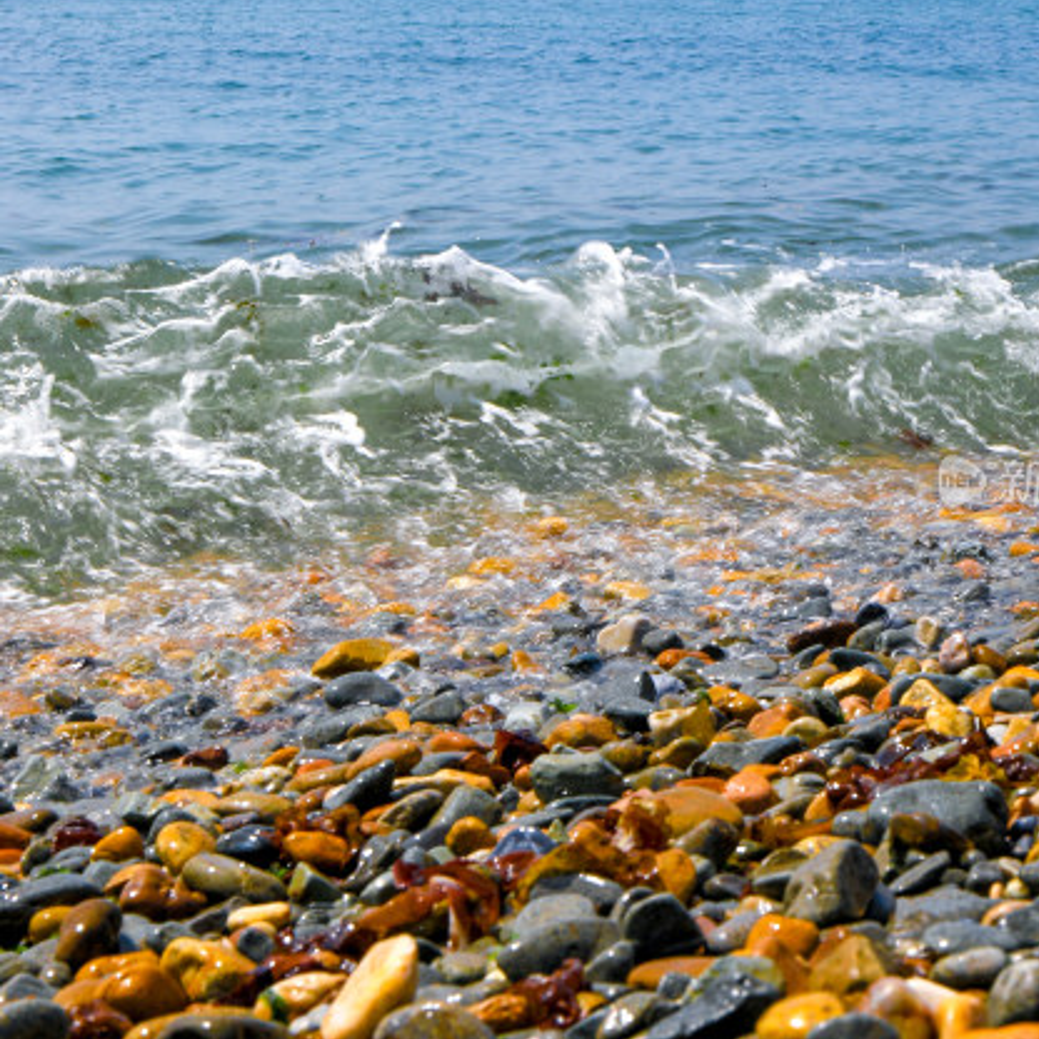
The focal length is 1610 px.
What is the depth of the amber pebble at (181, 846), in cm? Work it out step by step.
Opposite edges: (161, 862), (208, 830)
Physical size: about 15.9 cm
Apparent size = sqrt((208 - 161)^2 + (862 - 830)^2) = 57 px
Depth = focal length * physical size / apparent size = 1610 * 15.9 / 57 = 449.1 cm
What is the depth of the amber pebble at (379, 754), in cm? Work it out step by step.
Opposite edges: (348, 764), (417, 761)
Physical size: about 21.7 cm
Apparent size = sqrt((417 - 348)^2 + (764 - 761)^2) = 69 px
Depth = focal length * physical size / apparent size = 1610 * 21.7 / 69 = 506.3 cm
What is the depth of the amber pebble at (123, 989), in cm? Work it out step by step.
Opposite edges: (58, 999), (177, 979)
Physical size: about 26.8 cm
Apparent size = sqrt((177 - 58)^2 + (999 - 979)^2) = 121 px
Depth = focal length * physical size / apparent size = 1610 * 26.8 / 121 = 356.6 cm
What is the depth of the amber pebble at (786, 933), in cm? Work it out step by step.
Opposite edges: (749, 930), (818, 941)
Physical size: about 15.0 cm
Apparent size = sqrt((818 - 749)^2 + (941 - 930)^2) = 70 px
Depth = focal length * physical size / apparent size = 1610 * 15.0 / 70 = 345.0 cm
